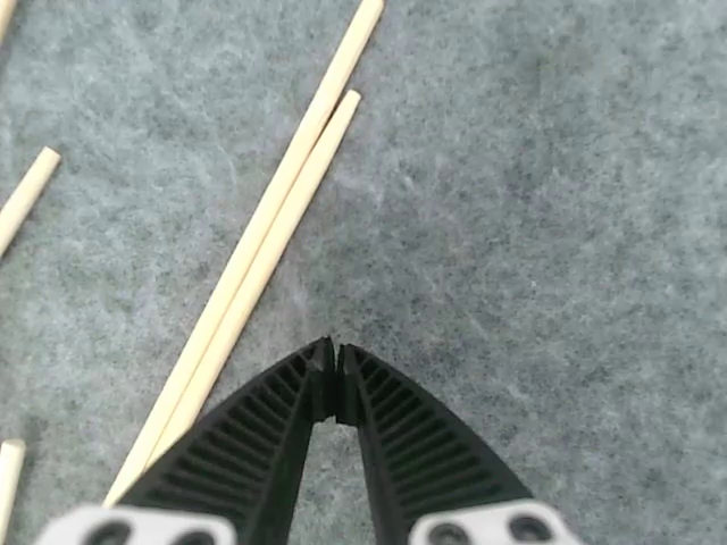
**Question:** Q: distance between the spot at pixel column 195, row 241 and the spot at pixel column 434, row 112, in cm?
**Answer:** I get 7.2 cm.

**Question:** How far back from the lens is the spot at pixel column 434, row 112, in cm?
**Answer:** 13.6 cm, roughly.

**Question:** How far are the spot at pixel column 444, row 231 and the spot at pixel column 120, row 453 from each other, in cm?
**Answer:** About 10.6 cm apart.

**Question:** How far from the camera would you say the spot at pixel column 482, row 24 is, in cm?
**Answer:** I'd say 13.5 cm.

